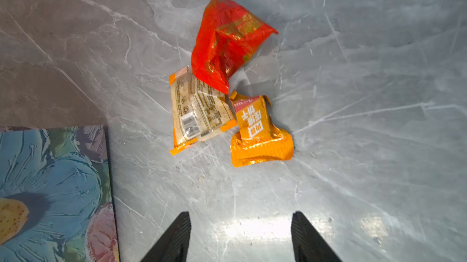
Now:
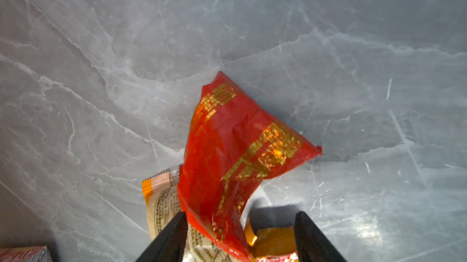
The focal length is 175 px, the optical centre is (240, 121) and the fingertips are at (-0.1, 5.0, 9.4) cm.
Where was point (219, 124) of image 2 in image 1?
[218, 9]
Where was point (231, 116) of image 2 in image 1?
[224, 7]
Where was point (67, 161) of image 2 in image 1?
[122, 67]
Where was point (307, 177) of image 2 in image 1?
[273, 62]
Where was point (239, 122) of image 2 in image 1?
[228, 10]
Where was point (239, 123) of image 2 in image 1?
[229, 10]
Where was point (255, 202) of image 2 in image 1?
[239, 82]
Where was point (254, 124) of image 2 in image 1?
[238, 13]
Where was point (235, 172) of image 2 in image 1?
[223, 29]
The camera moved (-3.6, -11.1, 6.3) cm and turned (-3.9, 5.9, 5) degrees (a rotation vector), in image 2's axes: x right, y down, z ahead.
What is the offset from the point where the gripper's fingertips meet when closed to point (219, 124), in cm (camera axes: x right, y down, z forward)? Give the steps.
Same point in image 1: (218, 9)
Lens distortion: small, but non-square pixels can throw off triangulation
Estimated depth ≈ 9.6 cm
Right of the camera = (x − centre x) × depth ÷ focal length = (219 − 240) × 9.6 ÷ 175 = -1.2 cm
Down from the camera = (y − centre y) × depth ÷ focal length = (124 − 121) × 9.6 ÷ 175 = 0.2 cm
From the fingertips = (right, down, depth) − fingertips = (-1.2, 0.2, 9.6) − (-0.1, 5.0, 9.4) = (-1.1, -4.8, 0.2) cm
If I closed now, would that point be between the fingertips? no
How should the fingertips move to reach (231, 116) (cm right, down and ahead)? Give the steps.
Same point in image 1: (224, 7)
Lens distortion: small, but non-square pixels can throw off triangulation
Estimated depth ≈ 9.8 cm
Right of the camera = (x − centre x) × depth ÷ focal length = (231 − 240) × 9.8 ÷ 175 = -0.5 cm
Down from the camera = (y − centre y) × depth ÷ focal length = (116 − 121) × 9.8 ÷ 175 = -0.3 cm
From the fingertips = (right, down, depth) − fingertips = (-0.5, -0.3, 9.8) − (-0.1, 5.0, 9.4) = (-0.4, -5.3, 0.4) cm
If I closed now, would that point be between the fingertips? no
